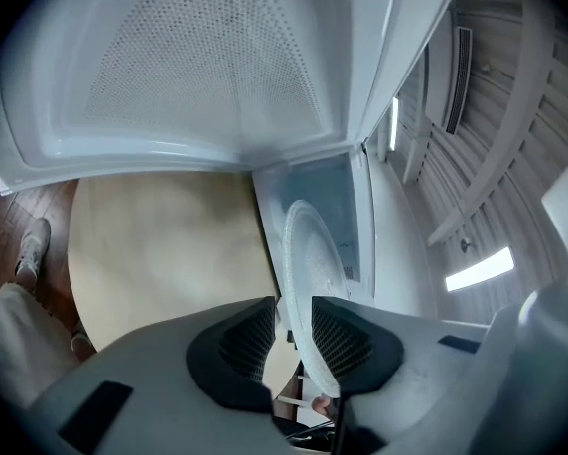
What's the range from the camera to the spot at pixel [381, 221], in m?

2.854 m.

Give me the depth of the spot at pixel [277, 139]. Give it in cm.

19.0 cm.

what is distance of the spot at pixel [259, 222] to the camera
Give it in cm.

36.5 cm.

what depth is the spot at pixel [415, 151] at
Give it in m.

2.215 m.

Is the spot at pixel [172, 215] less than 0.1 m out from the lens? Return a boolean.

False

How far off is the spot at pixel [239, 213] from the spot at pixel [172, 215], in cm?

14.1 cm.

